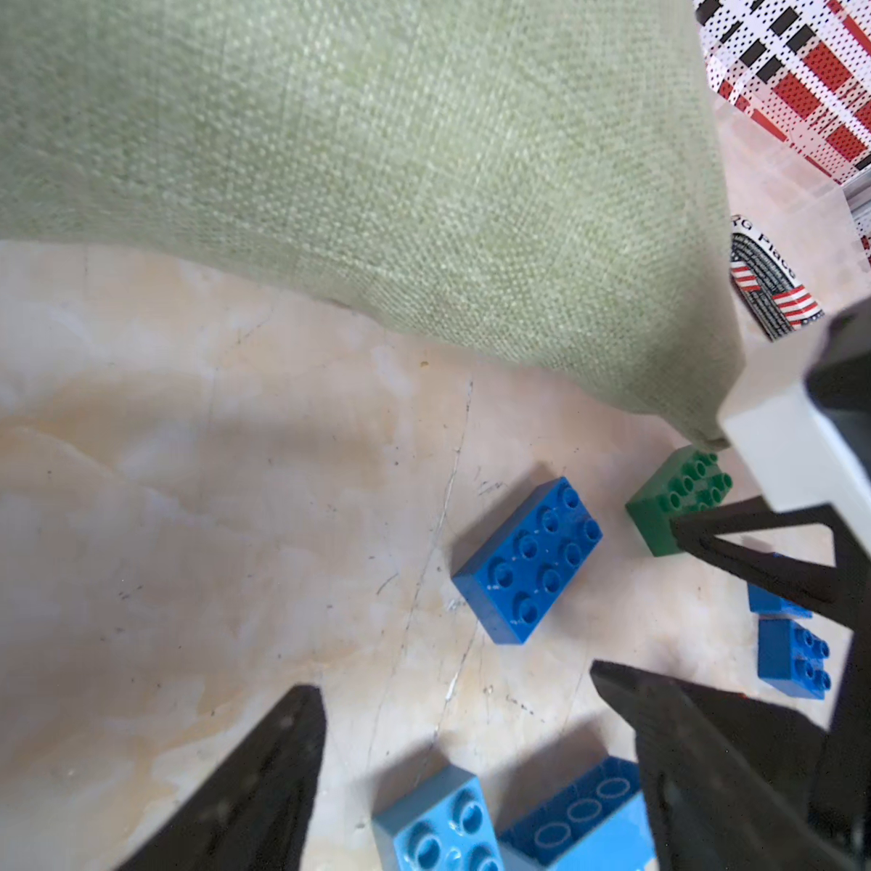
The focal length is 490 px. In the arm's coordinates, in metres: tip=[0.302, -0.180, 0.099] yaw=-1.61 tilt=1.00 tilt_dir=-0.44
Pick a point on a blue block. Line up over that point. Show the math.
Blue block: pixel (512, 578)
Spot straight below the gripper: (339, 687)
Error right in the image ≈ 0.056 m
Error up in the image ≈ 0.035 m
Image right, in the arm's axes = (cos(yaw), sin(yaw)) = (cos(-1.61), sin(-1.61)) = (-0.039, -0.999)
Image up, in the arm's axes = (-sin(yaw), cos(yaw)) = (0.999, -0.039)
Move = error right * image right + error up * image up = 0.056 * (-0.039, -0.999) + 0.035 * (0.999, -0.039) = (0.033, -0.057) m
Target = tip + move = (0.302, -0.180) + (0.033, -0.057) = (0.335, -0.237) m
Distance to move = sqrt(0.033^2 + (-0.057)^2) = 0.066 m
Lined up to begin with (within 0.02 m)? 0.066 >= 0.02, so no
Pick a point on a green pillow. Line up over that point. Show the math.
Green pillow: pixel (454, 165)
Spot straight below the gripper: (339, 687)
Error right in the image ≈ -0.020 m (measured in the arm's xy plane; from this camera angle, the point appears right of the landing spot)
Error up in the image ≈ 0.102 m
Image right, in the arm's axes = (cos(yaw), sin(yaw)) = (cos(-1.61), sin(-1.61)) = (-0.039, -0.999)
Image up, in the arm's axes = (-sin(yaw), cos(yaw)) = (0.999, -0.039)
Move = error right * image right + error up * image up = -0.020 * (-0.039, -0.999) + 0.102 * (0.999, -0.039) = (0.103, 0.016) m
Target = tip + move = (0.302, -0.180) + (0.103, 0.016) = (0.405, -0.164) m
Distance to move = sqrt(0.103^2 + 0.016^2) = 0.104 m
Lined up to begin with (within 0.02 m)? 0.104 >= 0.02, so no
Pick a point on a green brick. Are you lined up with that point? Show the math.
Green brick: pixel (686, 488)
Spot straight below the gripper: (339, 687)
Error right in the image ≈ 0.171 m
Error up in the image ≈ 0.088 m
Image right, in the arm's axes = (cos(yaw), sin(yaw)) = (cos(-1.61), sin(-1.61)) = (-0.039, -0.999)
Image up, in the arm's axes = (-sin(yaw), cos(yaw)) = (0.999, -0.039)
Move = error right * image right + error up * image up = 0.171 * (-0.039, -0.999) + 0.088 * (0.999, -0.039) = (0.081, -0.174) m
Target = tip + move = (0.302, -0.180) + (0.081, -0.174) = (0.383, -0.354) m
Distance to move = sqrt(0.081^2 + (-0.174)^2) = 0.192 m
Lined up (within 0.02 m)? 0.192 >= 0.02, so no
